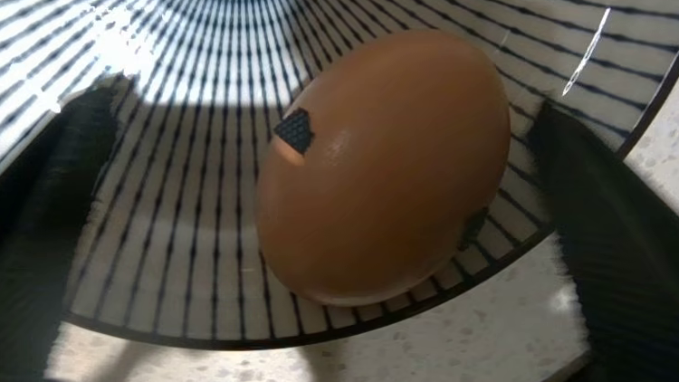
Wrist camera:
Determine the distance from pixel (94, 245) to pixel (441, 293). (in mm) Reply in plain English.
Estimated: 74 mm.

Estimate how far from the lens pixel (521, 381) is. (in mm) Reply in plain English.
I'd estimate 185 mm.

Guess how far pixel (441, 293) is from the lens. (in mm) Reply in plain English.
124 mm or so.

I'd like the distance from the camera to pixel (380, 316). (in mm) Reply in plain English.
I'd estimate 123 mm.

How far away from the viewer does pixel (94, 245) sit? (in mm) Reply in plain English.
Somewhere near 123 mm.

Guess how far pixel (318, 330) is from the lens. (in mm) Reply in plain English.
Approximately 123 mm.

